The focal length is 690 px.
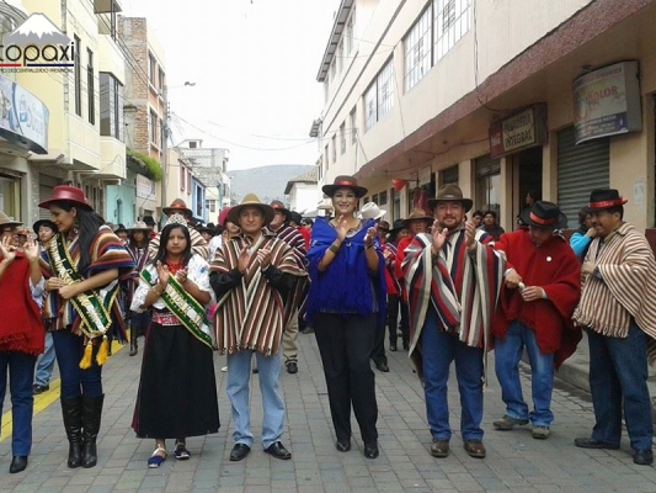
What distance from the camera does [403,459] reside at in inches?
197

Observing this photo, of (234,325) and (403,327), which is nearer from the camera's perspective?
(234,325)

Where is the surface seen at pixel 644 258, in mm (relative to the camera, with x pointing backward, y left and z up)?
(-4848, -2205, -82)

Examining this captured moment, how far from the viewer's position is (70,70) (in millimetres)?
17063

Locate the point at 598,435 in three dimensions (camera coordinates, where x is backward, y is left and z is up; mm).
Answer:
(-5243, -2045, -1427)

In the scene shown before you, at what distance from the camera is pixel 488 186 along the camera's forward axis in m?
16.1

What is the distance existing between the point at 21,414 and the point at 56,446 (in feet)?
2.08

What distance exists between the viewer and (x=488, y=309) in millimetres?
5016

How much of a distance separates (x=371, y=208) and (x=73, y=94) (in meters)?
15.1

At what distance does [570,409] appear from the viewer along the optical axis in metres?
6.42

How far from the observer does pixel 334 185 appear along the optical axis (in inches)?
201

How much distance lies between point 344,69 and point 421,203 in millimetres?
16566

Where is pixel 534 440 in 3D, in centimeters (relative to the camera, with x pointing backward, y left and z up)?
(-544, -162, -152)

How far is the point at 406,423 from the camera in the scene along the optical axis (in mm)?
5966

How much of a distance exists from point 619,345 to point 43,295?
410 centimetres

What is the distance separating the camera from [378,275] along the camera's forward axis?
5.04 metres

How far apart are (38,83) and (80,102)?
237 cm

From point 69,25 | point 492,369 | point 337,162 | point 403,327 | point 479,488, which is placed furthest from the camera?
point 337,162

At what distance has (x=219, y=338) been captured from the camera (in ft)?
16.2

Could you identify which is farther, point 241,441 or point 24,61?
point 24,61

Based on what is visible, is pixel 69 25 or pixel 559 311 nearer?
pixel 559 311

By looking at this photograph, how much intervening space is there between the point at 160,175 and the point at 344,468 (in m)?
28.5

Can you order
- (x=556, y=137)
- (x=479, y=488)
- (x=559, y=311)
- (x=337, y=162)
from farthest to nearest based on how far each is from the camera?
1. (x=337, y=162)
2. (x=556, y=137)
3. (x=559, y=311)
4. (x=479, y=488)
